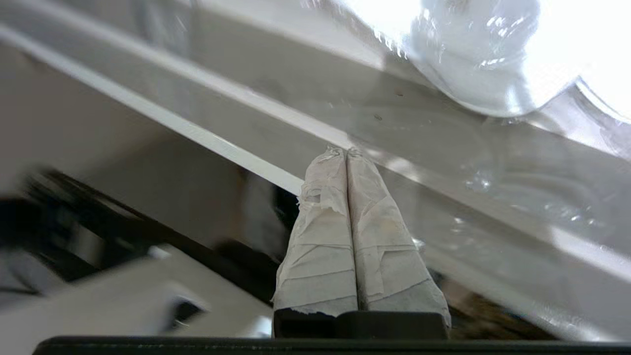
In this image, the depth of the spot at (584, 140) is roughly 0.302 m.
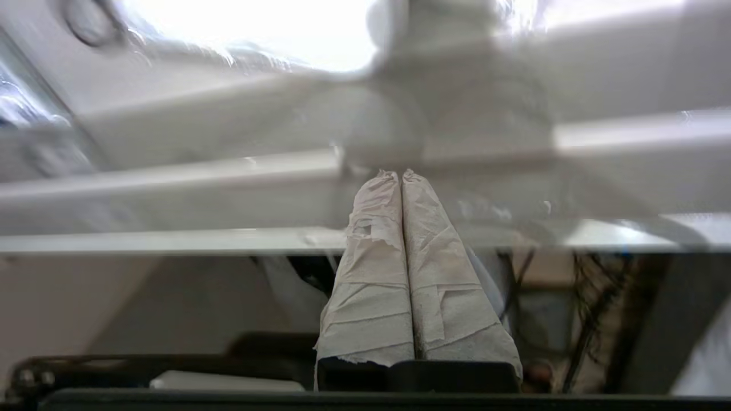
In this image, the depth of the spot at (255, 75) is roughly 0.355 m.
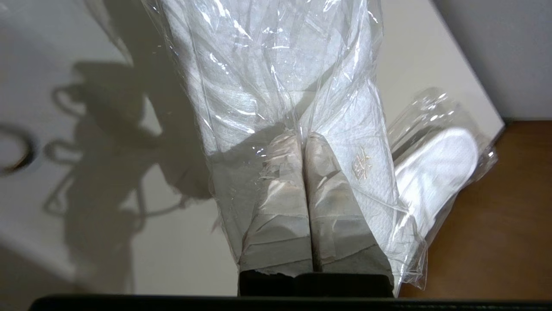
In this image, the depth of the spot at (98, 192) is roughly 0.405 m.
